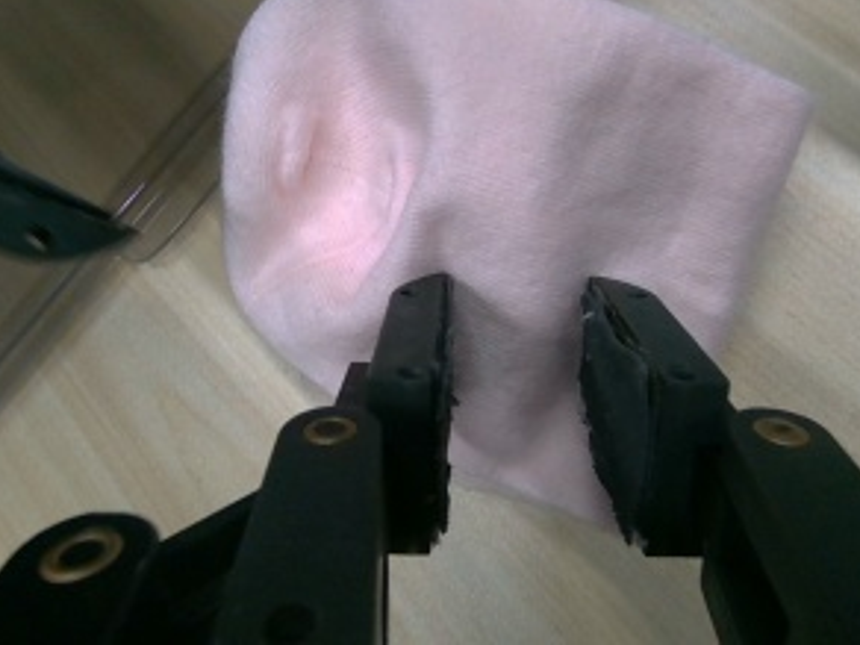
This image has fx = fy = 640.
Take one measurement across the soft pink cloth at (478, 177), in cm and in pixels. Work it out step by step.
Actual span ≈ 8.1 cm
Edge pixels: (245, 30), (723, 333)
Span in the image = √((723 - 245)² + (333 - 30)²) = 566 px
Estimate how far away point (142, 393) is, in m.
0.147
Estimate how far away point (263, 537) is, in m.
0.053
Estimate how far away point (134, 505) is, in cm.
14.4
